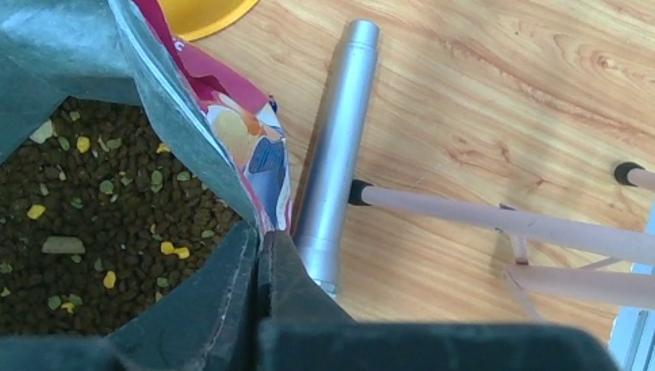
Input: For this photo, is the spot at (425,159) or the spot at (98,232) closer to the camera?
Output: The spot at (98,232) is nearer.
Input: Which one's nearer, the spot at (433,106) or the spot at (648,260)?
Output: Should be the spot at (648,260).
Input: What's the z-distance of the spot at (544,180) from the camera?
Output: About 49.5 cm.
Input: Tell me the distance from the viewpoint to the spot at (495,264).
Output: Its depth is about 48.0 cm.
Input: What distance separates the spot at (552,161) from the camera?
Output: Approximately 49.8 cm.
